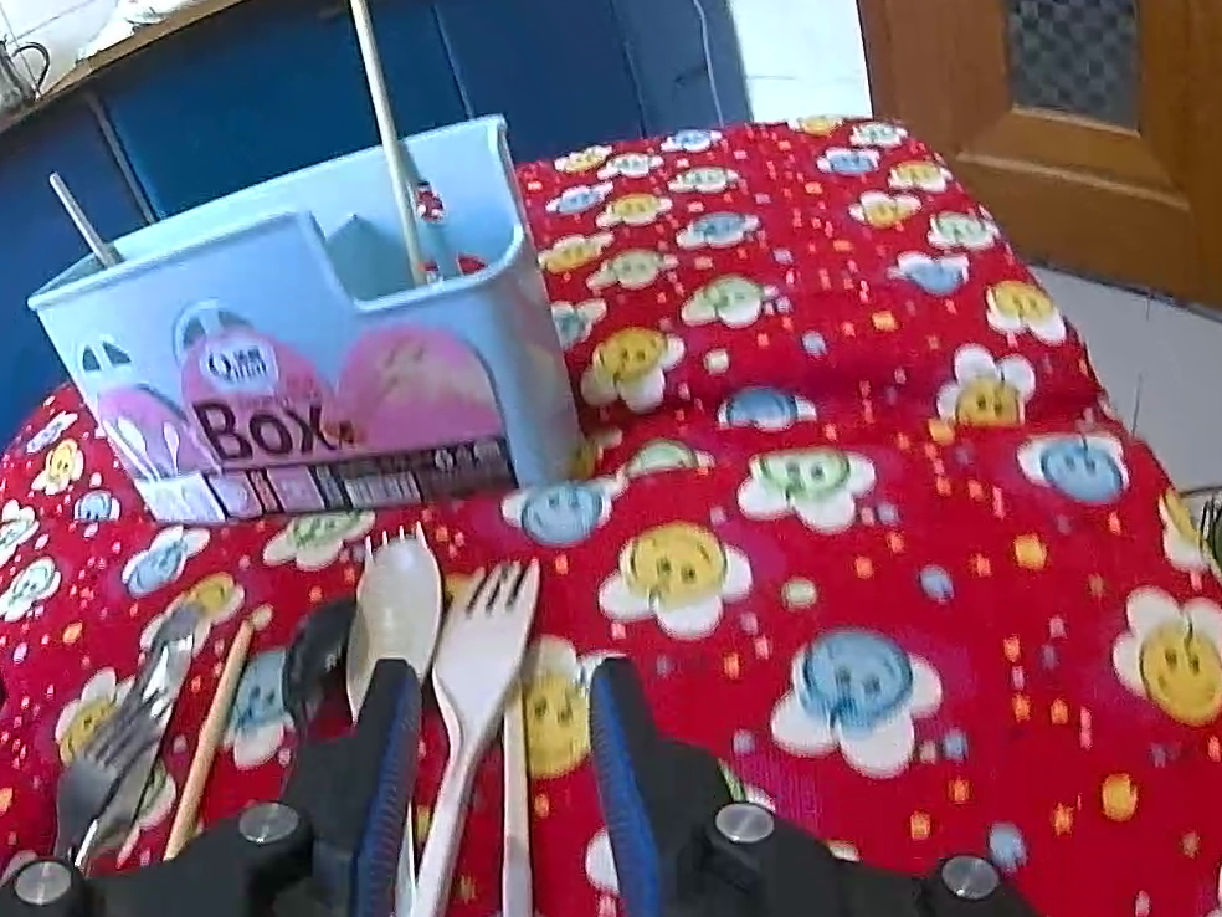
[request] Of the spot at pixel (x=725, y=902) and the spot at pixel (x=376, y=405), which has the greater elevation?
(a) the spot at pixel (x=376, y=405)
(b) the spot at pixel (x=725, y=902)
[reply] b
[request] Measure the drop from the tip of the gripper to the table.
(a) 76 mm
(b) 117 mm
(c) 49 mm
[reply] c
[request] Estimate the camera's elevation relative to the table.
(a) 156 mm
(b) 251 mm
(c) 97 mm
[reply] a
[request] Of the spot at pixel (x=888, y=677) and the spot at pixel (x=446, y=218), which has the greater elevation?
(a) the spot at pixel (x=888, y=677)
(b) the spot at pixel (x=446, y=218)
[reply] b
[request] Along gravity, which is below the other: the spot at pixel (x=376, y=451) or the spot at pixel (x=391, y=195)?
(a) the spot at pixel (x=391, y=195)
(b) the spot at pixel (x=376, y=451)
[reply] b
